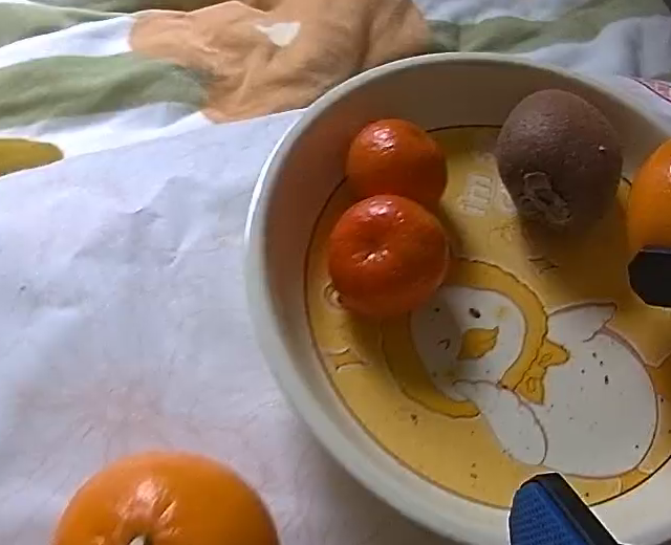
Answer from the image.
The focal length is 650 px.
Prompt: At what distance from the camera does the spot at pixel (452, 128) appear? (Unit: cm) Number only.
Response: 26.8

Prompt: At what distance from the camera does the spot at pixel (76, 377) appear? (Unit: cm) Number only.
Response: 20.5

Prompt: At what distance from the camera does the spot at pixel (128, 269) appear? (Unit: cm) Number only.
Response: 22.9

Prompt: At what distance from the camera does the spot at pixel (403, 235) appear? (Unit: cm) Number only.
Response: 19.9

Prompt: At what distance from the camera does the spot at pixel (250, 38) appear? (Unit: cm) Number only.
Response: 57.3

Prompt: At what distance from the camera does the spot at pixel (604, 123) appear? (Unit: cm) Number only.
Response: 22.8

